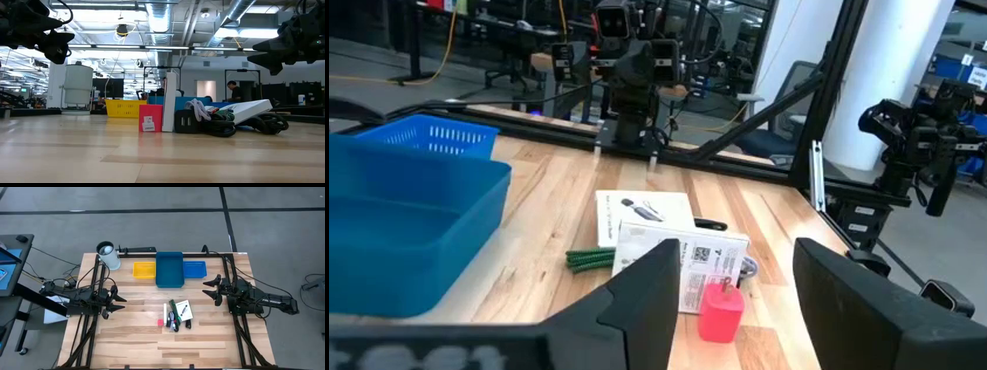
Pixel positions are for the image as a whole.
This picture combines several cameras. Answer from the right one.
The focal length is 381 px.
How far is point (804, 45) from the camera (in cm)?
450.6
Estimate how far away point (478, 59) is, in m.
4.41
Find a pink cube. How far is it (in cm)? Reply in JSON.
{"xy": [721, 309], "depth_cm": 31.9}
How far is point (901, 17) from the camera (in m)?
4.09
